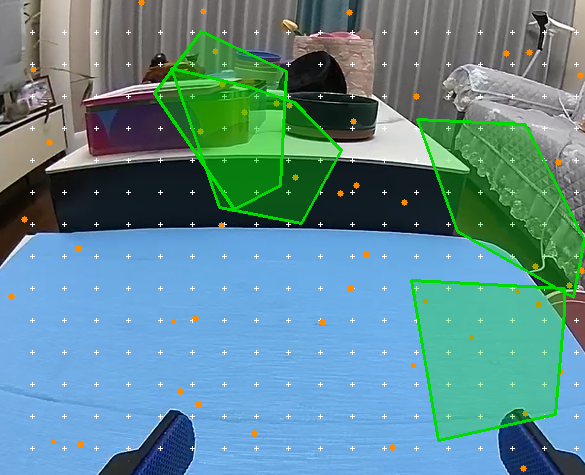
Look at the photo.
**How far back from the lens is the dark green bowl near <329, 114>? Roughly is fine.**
approx. 52 cm

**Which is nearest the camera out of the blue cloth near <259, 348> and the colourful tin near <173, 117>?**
the blue cloth

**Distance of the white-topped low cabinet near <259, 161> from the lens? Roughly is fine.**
approx. 47 cm

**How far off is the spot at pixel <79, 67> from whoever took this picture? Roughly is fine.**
approx. 167 cm

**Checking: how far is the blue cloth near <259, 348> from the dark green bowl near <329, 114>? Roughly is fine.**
approx. 35 cm

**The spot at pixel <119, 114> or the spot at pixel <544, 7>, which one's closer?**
the spot at pixel <119, 114>

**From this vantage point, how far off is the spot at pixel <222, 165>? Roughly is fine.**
approx. 47 cm

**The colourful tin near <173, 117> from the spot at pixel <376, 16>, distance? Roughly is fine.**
approx. 198 cm

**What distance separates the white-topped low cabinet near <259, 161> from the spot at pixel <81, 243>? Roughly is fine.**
approx. 27 cm

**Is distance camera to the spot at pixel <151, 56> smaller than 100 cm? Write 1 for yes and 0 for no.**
0

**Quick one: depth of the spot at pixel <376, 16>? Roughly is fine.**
approx. 196 cm

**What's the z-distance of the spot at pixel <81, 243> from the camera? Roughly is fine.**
approx. 48 cm

